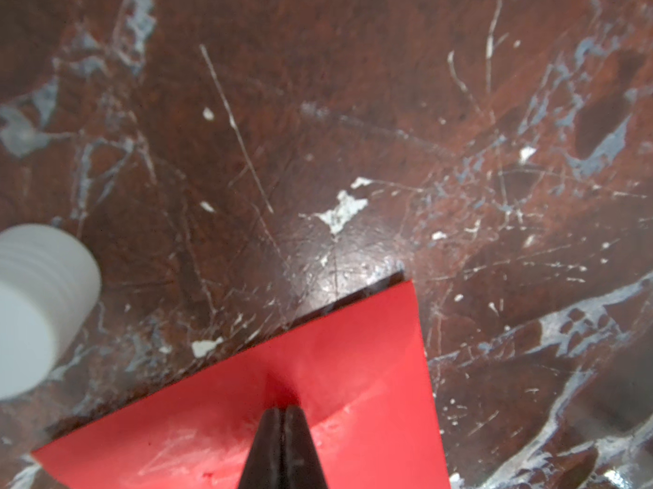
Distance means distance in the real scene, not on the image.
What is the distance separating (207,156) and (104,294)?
4.0cm

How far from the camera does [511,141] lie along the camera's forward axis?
0.295 feet

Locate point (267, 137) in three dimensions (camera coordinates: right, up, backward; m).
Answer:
(-0.013, 0.022, -0.070)

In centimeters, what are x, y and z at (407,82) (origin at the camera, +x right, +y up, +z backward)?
(1.8, 3.5, -7.6)

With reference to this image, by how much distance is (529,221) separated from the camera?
101 millimetres

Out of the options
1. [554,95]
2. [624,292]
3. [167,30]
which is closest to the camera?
[167,30]

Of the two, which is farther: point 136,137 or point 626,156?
point 626,156

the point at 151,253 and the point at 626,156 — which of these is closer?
the point at 151,253

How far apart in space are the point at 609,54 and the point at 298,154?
0.082 meters

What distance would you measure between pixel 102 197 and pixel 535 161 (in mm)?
109

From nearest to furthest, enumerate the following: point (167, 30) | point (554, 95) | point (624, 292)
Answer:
point (167, 30)
point (554, 95)
point (624, 292)

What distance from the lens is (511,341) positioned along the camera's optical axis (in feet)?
0.384

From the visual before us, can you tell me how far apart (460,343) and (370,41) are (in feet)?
0.289

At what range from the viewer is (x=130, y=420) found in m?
0.081

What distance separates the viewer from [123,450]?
0.082 m

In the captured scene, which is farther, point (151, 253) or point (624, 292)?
point (624, 292)

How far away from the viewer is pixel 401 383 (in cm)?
10.5

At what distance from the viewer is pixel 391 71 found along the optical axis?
0.074 m

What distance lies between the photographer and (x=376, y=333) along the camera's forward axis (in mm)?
95

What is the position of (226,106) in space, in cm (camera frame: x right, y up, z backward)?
(-2.1, 2.7, -6.5)

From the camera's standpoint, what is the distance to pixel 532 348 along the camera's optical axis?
12.2cm

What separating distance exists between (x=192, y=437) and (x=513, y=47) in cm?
12.7

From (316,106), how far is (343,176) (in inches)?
0.64
